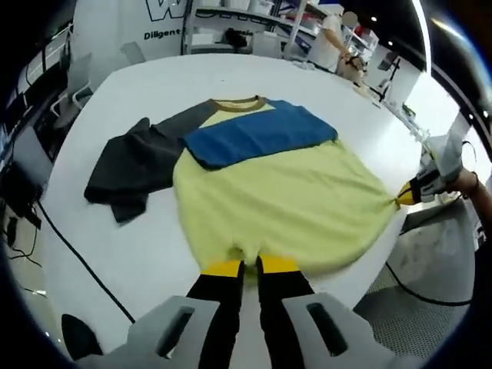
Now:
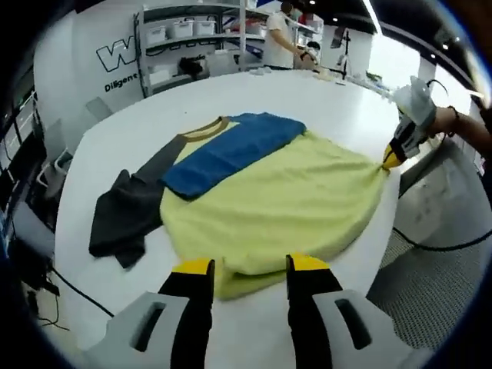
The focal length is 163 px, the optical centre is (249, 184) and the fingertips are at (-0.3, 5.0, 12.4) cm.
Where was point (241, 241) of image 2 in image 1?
[250, 228]
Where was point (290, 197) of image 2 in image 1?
[307, 199]
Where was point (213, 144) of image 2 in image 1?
[244, 121]
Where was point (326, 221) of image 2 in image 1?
[335, 234]
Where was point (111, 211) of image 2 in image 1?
[121, 157]
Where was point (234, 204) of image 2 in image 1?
[252, 187]
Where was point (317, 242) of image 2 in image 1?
[322, 251]
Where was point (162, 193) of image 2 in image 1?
[180, 153]
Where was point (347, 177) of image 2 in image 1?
[362, 197]
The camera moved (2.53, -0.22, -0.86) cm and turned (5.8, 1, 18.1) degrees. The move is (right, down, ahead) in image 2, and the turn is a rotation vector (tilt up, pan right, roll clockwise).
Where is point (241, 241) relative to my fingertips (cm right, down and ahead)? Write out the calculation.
Match in image 1: (250, 228)
Lens distortion: small
With the camera's turn undone = (250, 228) rotated by (-5.8, -1, -18.1) degrees = (264, 244)
Disparity in x = 264 - 241 = 23 px
Pixels from centre = 264 - 249 = 15 px
Depth = (focal length · move right - pixels from centre · move ahead) / disparity = (163 · 2.53 - 15 · (-0.86)) / 23 = (412.39 - (-12.9)) / 23 = 425.29 / 23 = 18.5 cm
Right of the camera ≈ -1.0 cm
Down from the camera ≈ 6.7 cm
Offset = (right, down, depth) - fingertips = (-1.0, 6.7, 18.5) - (-0.3, 5.0, 12.4) = (-0.7, 1.7, 6.1) cm
Would closing now pinch that exact spot? no
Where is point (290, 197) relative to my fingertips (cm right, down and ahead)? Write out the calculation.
Match in image 1: (307, 199)
Lens distortion: too large to triangulate
Depth by eye ≈ 22.0 cm
Right of the camera = (x - centre x) · depth / focal length = (290 - 249) · 22.0 / 163 = 5.5 cm
Down from the camera = (y - centre y) · depth / focal length = (197 - 184) · 22.0 / 163 = 1.8 cm
Offset = (right, down, depth) - fingertips = (5.5, 1.8, 22.0) - (-0.3, 5.0, 12.4) = (5.8, -3.2, 9.6) cm
Would closing now pinch that exact spot? no
